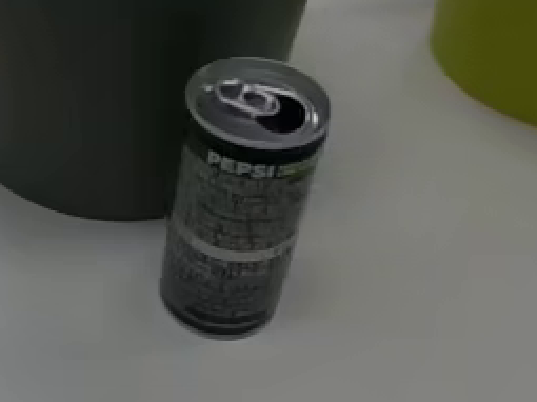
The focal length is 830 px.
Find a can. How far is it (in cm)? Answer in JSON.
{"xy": [249, 154], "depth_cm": 28.1}
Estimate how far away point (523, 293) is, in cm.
38.4
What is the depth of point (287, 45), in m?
0.368
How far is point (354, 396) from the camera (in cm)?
33.6
